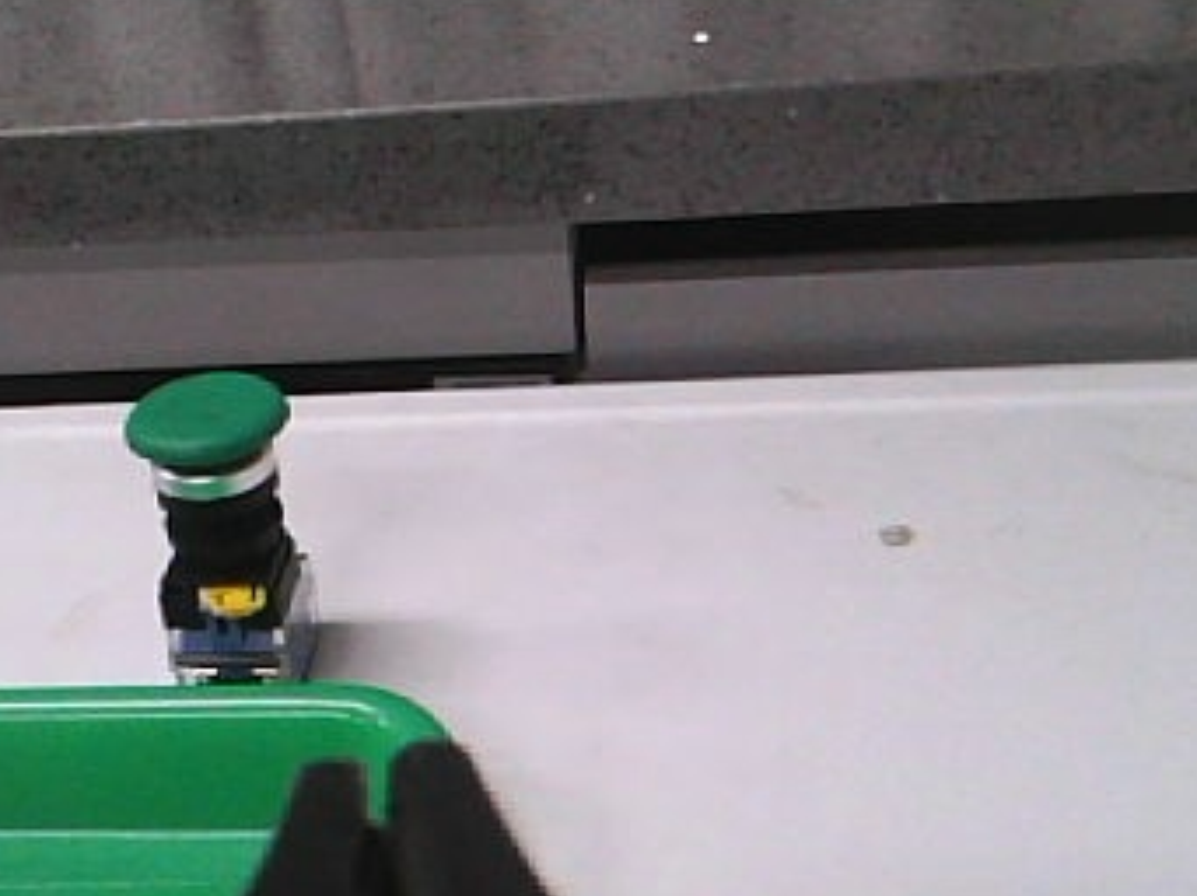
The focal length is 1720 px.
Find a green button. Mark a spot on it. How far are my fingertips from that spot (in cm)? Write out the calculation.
Where the fingertips would meet: pixel (411, 887), depth ≈ 11.7 cm
Green button: pixel (204, 421), depth ≈ 39.7 cm
Ahead = object depth - fingertip depth = 39.7 - 11.7 = 28.0 cm
Right of the fingertips ≈ -4.0 cm
Down from the fingertips ≈ -3.0 cm
Distance = √(ahead² + right² + down²) = √(28.0² + (-4.0)² + (-3.0)²) = 28.4 cm
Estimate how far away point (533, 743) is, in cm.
40.1
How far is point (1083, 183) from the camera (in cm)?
49.2
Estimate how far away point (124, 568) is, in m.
0.491
